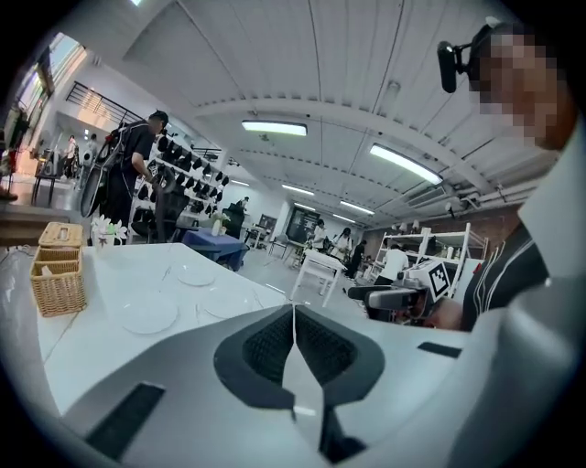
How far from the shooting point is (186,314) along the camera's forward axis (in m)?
0.28

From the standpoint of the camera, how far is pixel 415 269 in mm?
232

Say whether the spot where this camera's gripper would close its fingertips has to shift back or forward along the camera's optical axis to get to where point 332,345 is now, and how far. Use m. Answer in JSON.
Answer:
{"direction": "back", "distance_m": 0.049}

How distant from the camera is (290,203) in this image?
15.854ft

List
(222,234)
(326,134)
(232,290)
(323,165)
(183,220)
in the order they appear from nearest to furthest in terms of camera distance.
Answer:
(232,290), (222,234), (326,134), (183,220), (323,165)

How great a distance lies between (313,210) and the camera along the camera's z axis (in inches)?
186.76

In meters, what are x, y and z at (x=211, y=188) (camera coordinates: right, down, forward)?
(-2.033, -1.207, 3.119)

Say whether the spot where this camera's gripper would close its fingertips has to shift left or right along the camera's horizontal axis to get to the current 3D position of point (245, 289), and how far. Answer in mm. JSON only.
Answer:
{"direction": "left", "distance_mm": 200}

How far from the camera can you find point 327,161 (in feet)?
10.19

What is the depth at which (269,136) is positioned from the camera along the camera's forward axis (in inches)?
108.76

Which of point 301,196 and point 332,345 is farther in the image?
point 301,196

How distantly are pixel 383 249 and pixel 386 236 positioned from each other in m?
0.42

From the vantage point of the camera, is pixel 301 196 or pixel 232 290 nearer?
pixel 232 290

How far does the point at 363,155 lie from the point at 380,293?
304.6cm

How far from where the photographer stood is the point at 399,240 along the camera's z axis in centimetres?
317.9

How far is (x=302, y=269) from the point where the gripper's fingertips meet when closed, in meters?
2.04

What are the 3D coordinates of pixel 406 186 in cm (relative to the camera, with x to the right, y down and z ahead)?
(267.9, -117.6, 257.6)

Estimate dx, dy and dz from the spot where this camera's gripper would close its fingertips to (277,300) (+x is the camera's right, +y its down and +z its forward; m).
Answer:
(-0.066, 0.215, 0.428)

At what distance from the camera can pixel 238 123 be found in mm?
2452

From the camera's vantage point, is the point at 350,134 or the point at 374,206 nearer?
the point at 350,134

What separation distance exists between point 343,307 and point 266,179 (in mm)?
4641

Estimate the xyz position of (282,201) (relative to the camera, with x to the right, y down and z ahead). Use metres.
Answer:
(-0.337, -1.242, 4.853)

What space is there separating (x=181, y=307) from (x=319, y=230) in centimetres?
366.7

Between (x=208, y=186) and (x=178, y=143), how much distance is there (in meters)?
1.28

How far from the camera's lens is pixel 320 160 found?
318.7cm

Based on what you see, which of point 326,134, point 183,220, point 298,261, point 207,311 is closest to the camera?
point 207,311

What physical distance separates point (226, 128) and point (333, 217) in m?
4.25
